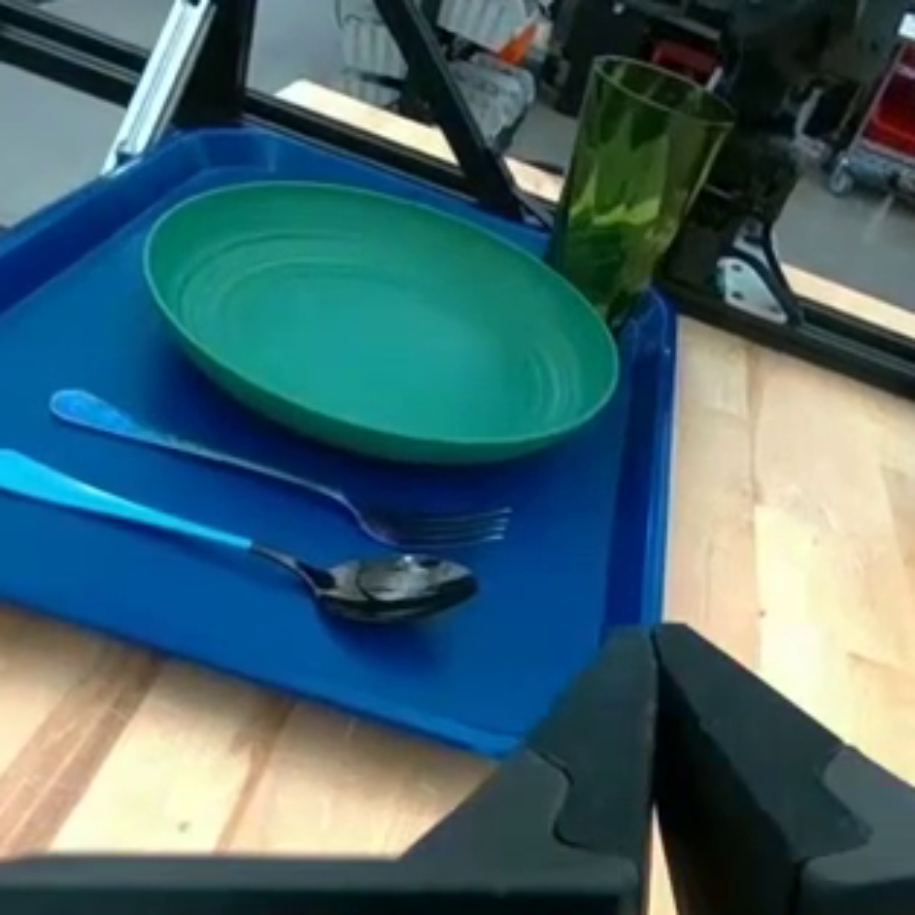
Would turning the camera left swing it toward or away from the light-blue handle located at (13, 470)? Toward
If this photo were mirrored left to right, would the light-blue handle end up on the left half? No
Sorting the image centre and the olive-green cup by x descending, which comes first, the object or the centre? The object
